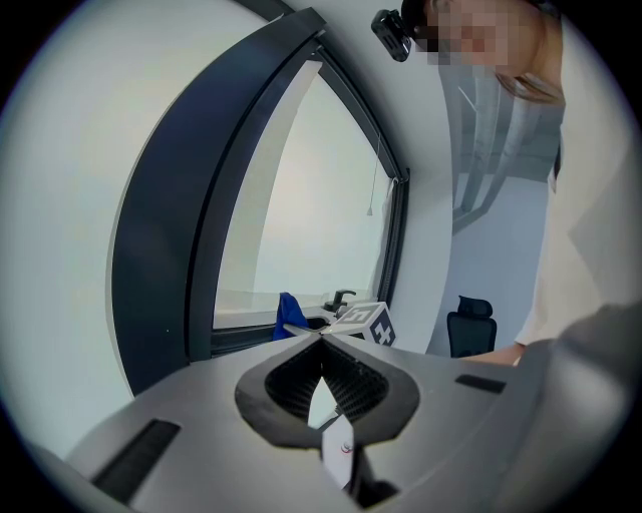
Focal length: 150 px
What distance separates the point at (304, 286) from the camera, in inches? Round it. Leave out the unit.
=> 16
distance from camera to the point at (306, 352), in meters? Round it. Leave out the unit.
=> 0.08
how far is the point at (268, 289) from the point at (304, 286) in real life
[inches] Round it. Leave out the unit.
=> 5
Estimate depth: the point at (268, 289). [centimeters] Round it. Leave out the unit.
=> 33
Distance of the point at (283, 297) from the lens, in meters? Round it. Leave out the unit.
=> 0.29
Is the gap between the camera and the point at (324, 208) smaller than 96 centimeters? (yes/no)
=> yes
